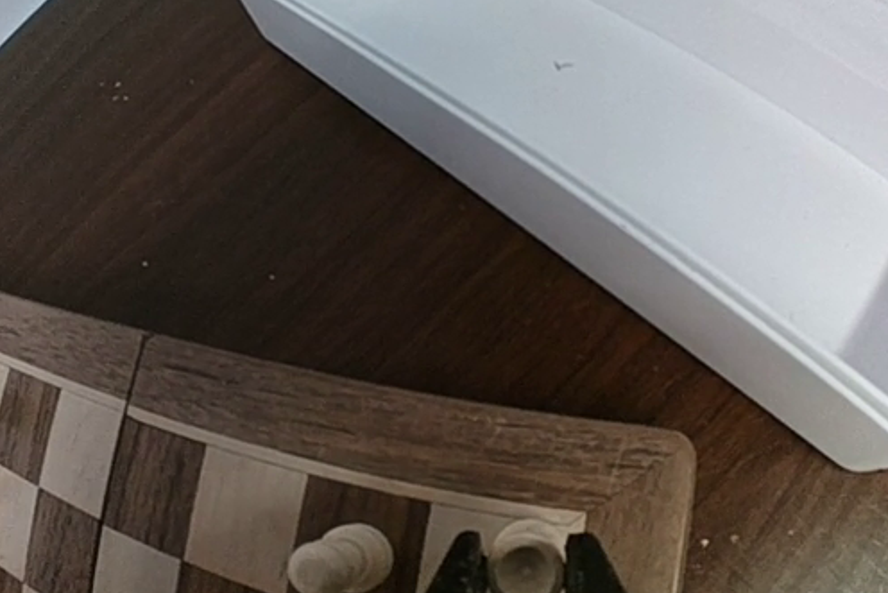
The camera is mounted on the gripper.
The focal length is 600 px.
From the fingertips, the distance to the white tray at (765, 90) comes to 155 mm.
